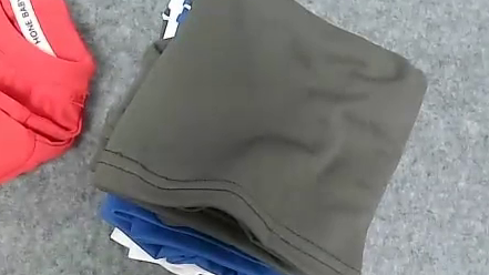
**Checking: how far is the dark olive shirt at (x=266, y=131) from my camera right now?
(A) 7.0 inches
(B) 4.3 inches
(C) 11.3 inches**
C

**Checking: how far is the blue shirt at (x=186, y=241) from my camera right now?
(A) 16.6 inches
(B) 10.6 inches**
B

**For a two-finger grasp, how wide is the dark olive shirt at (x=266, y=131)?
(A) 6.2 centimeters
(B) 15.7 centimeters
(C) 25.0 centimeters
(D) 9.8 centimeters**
B

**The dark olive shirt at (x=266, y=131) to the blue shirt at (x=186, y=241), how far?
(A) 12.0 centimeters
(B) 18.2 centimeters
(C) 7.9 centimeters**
C

